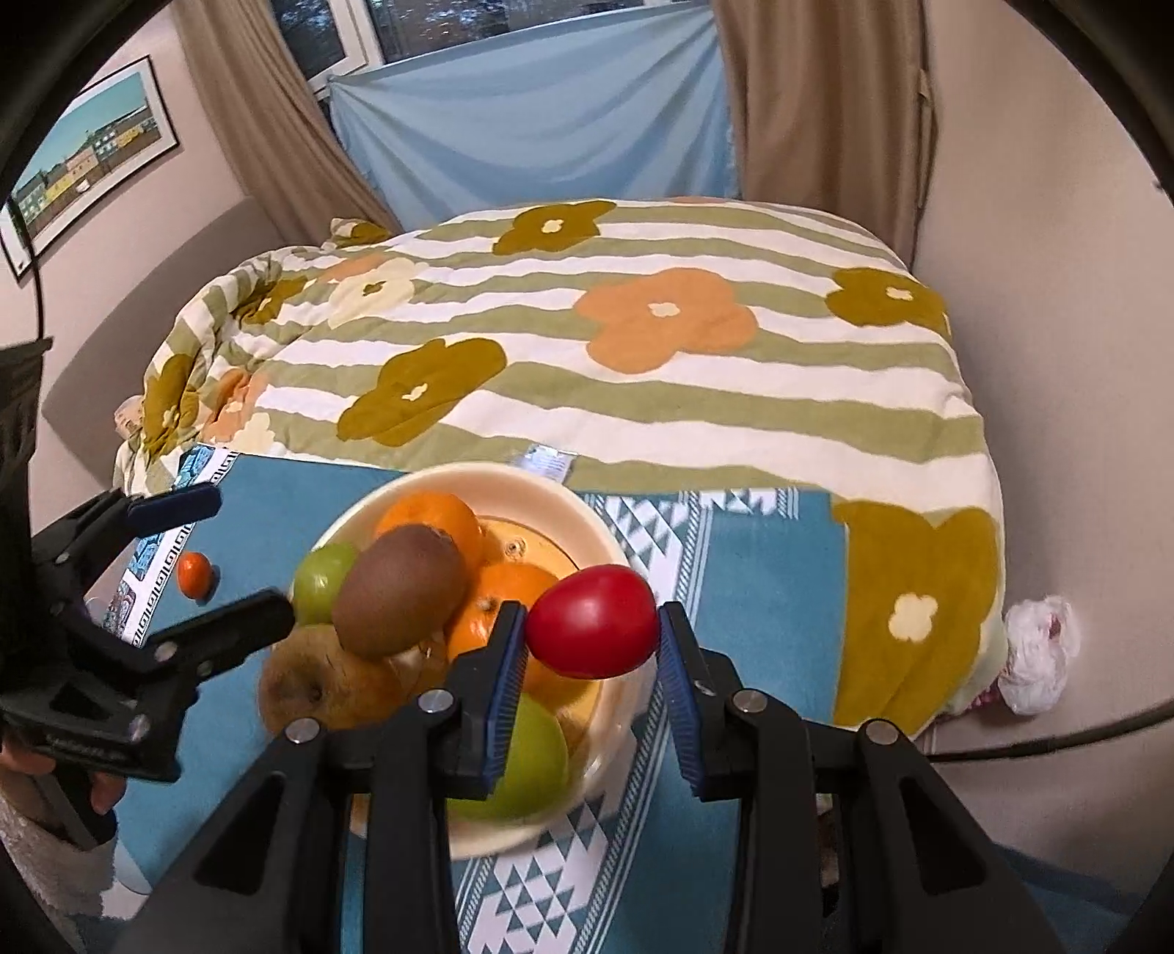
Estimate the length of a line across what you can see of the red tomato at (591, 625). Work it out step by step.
True size ≈ 2.8 cm
Endpoints: (583, 569), (599, 678)
Apparent size = √((599 − 583)² + (678 − 569)²) = 110 px
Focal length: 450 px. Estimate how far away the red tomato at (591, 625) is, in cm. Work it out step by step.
Distance from the camera = focal length × true size ÷ apparent size = 450 × 2.8 ÷ 110 = 11.5 cm
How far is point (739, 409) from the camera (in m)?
0.51
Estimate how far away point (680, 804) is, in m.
0.16
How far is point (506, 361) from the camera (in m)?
0.64
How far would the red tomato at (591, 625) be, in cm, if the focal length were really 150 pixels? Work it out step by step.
Distance from the camera = focal length × true size ÷ apparent size = 150 × 2.8 ÷ 110 = 3.8 cm
